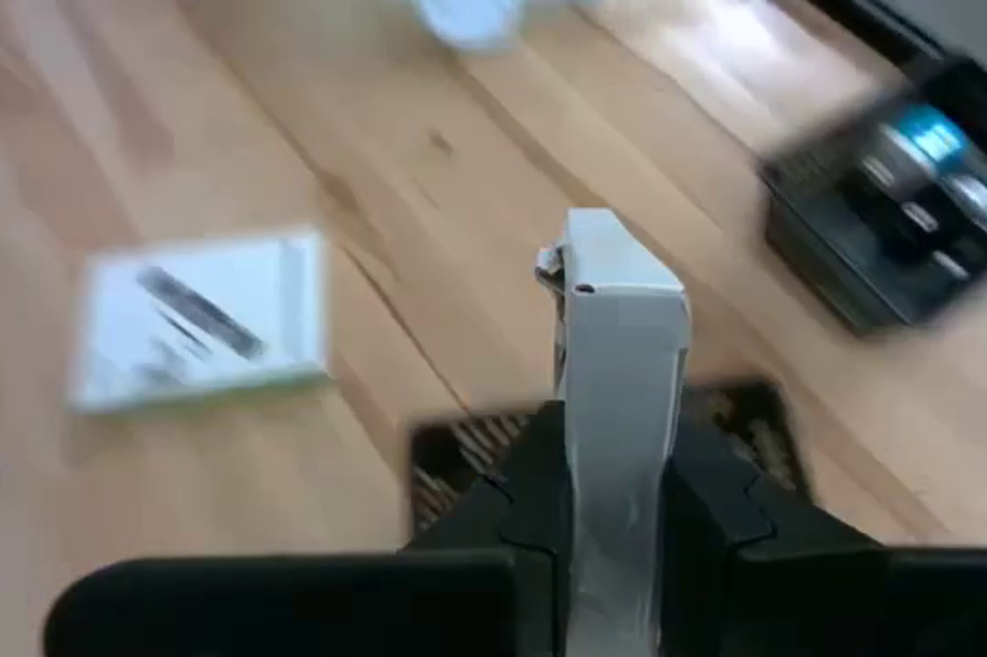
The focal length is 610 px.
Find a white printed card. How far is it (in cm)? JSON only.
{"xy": [199, 321], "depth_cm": 30.0}
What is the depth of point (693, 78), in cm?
39.3
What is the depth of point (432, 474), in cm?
25.7
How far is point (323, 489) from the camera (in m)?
0.282
